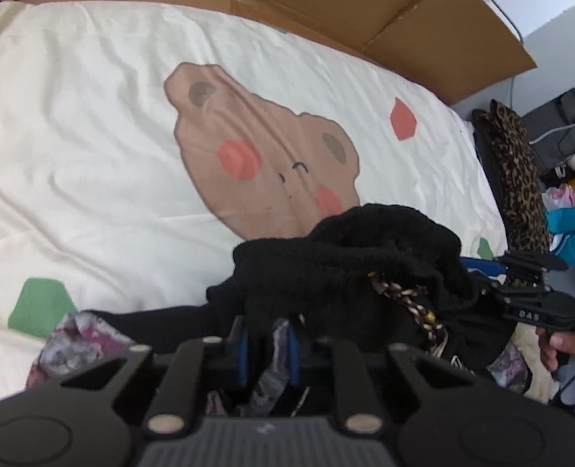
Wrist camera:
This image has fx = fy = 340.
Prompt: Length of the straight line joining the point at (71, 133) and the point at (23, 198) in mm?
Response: 62 millimeters

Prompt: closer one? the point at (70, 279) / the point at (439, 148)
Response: The point at (70, 279)

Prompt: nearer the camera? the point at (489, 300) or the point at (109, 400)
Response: The point at (109, 400)

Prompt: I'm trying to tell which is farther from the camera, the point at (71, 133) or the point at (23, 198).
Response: The point at (71, 133)

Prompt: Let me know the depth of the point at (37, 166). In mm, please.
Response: 187 millimeters

